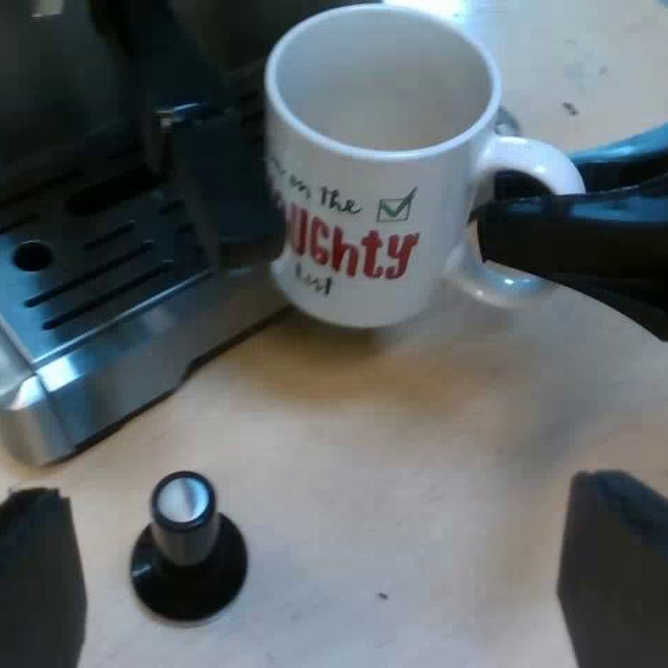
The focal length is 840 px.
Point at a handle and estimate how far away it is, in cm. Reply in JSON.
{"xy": [530, 167], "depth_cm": 28.7}
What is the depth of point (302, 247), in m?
0.330
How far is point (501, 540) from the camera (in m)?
0.379
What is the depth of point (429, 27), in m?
0.317
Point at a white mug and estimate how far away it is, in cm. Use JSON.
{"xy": [382, 167], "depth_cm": 27.7}
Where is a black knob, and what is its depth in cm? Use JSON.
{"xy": [188, 543], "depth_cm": 31.3}
